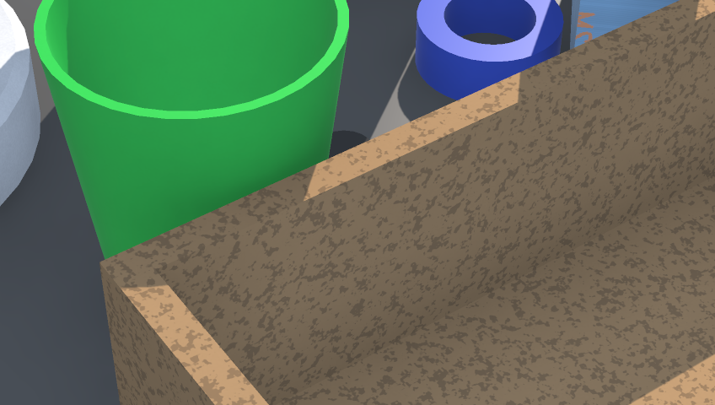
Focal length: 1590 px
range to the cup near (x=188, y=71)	46.3 cm
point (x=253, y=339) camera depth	41.9 cm
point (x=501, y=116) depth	42.7 cm
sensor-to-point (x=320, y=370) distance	44.6 cm
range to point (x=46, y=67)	39.6 cm
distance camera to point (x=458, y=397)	44.5 cm
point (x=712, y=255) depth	48.7 cm
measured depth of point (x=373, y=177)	40.9 cm
